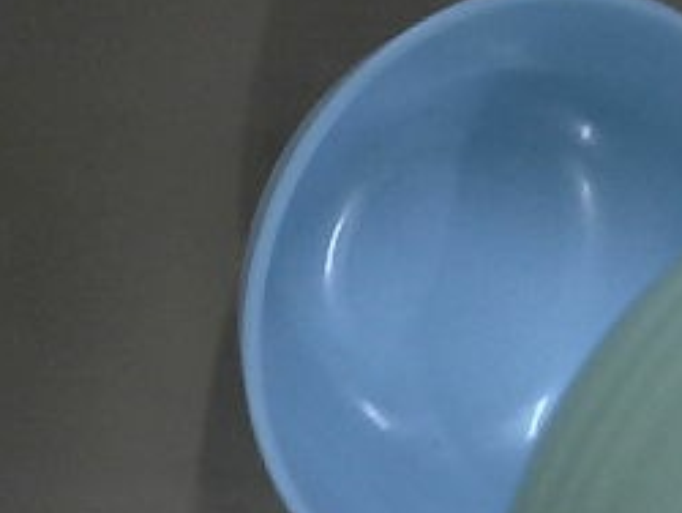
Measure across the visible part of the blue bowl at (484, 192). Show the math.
Physical span ≈ 13.1 cm
Opposite edges: (289, 510), (655, 0)
Span in the image = √((655 - 289)² + (510 - 0)²) = 628 px
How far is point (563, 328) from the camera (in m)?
0.323
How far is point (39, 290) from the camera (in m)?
0.281
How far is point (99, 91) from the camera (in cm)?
28.1
